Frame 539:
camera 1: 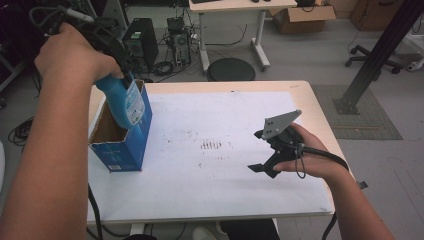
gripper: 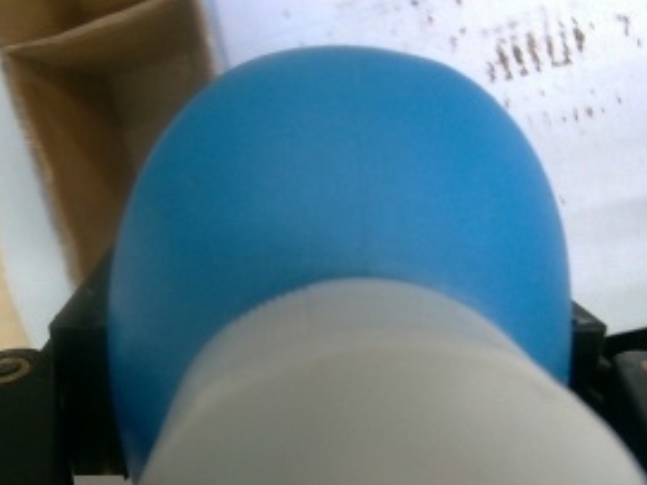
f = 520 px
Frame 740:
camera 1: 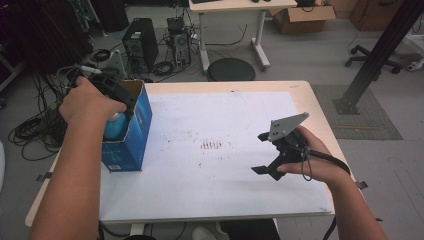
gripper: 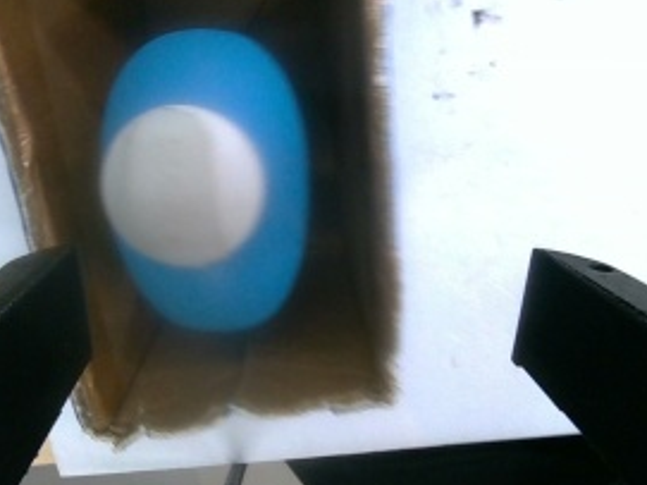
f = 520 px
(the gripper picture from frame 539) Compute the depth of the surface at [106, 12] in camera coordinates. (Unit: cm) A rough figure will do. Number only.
37
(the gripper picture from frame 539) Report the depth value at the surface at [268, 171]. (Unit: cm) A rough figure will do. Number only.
8
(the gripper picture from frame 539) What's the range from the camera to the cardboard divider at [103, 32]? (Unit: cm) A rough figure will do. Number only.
24
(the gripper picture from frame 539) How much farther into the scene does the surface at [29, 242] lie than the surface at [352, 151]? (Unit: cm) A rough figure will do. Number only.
33
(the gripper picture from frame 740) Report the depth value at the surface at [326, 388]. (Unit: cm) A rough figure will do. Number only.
15
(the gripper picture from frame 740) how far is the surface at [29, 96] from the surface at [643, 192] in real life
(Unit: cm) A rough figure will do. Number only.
31
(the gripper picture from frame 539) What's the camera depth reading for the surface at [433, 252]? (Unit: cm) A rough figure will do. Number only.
8
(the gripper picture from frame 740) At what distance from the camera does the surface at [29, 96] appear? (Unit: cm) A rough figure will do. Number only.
13
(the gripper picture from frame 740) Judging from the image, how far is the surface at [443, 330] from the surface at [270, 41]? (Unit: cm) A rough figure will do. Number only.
20
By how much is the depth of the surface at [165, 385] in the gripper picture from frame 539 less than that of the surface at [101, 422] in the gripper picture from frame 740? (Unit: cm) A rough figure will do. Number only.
8
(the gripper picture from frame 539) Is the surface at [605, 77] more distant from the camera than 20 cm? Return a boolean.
True
